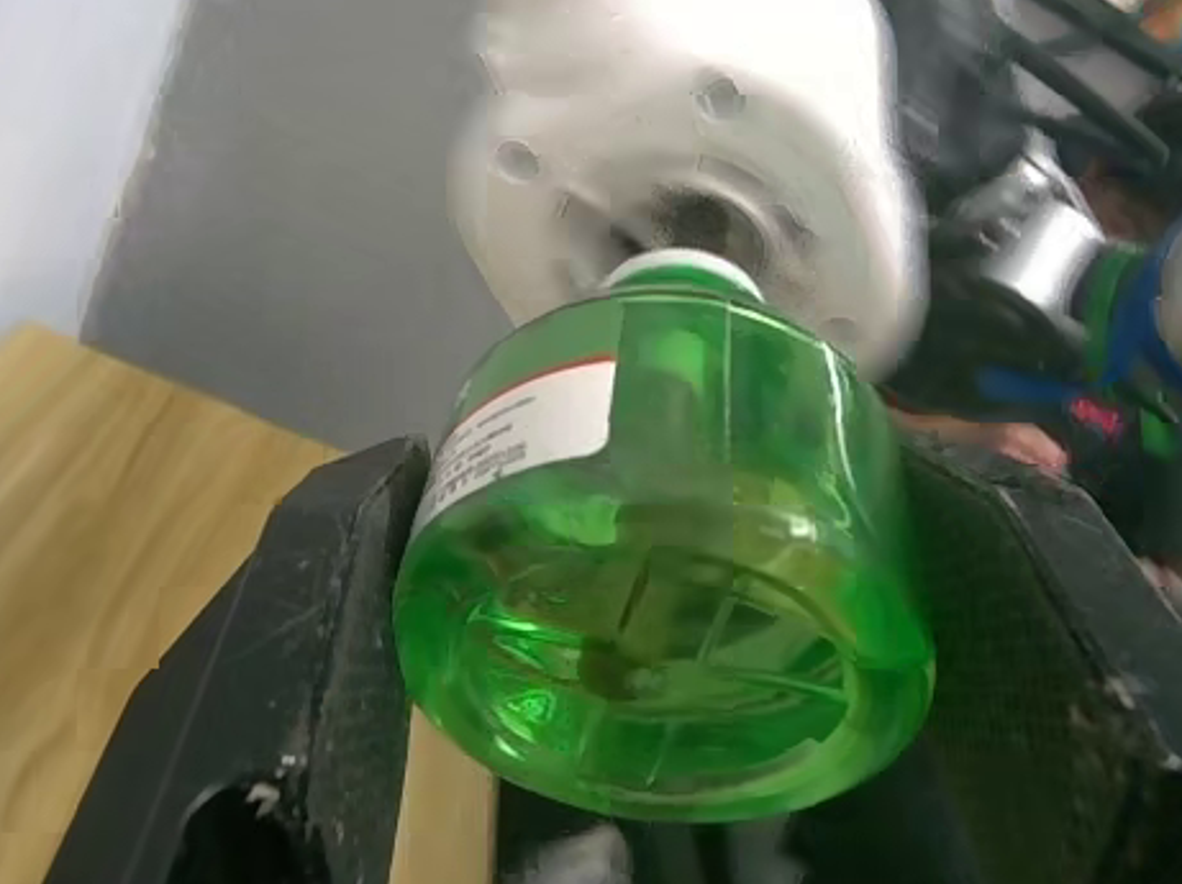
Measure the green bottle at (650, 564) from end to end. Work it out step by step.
True size ≈ 4.9 cm
Edges: (605, 289), (693, 817)
Size in the image = sqrt((693 - 605)^2 + (817 - 289)^2) = 535 px
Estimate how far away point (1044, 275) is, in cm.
28.8
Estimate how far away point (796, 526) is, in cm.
7.3
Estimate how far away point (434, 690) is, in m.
0.086
